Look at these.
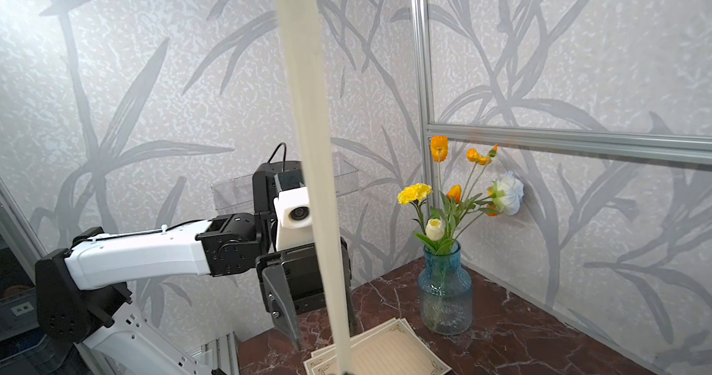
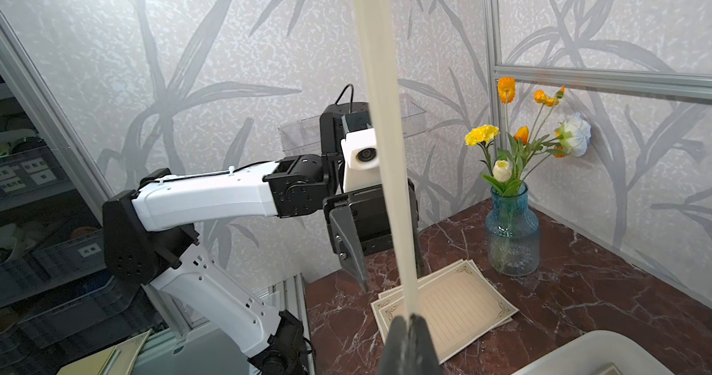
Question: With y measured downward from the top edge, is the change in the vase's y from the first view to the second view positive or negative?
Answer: Negative

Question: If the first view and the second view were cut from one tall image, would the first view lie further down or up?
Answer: Up

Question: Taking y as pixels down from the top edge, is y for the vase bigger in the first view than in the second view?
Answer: Yes

